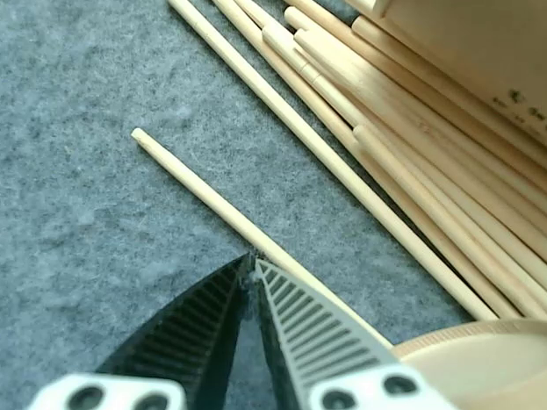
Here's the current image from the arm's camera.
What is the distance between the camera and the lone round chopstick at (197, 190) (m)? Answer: 0.136
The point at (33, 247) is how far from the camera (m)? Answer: 0.141
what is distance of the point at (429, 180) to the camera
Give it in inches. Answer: 5.2
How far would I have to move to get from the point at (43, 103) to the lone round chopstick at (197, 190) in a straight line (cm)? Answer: 6.7
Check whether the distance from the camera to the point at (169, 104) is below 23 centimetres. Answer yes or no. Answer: Yes
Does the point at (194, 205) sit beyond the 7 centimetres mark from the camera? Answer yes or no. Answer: Yes
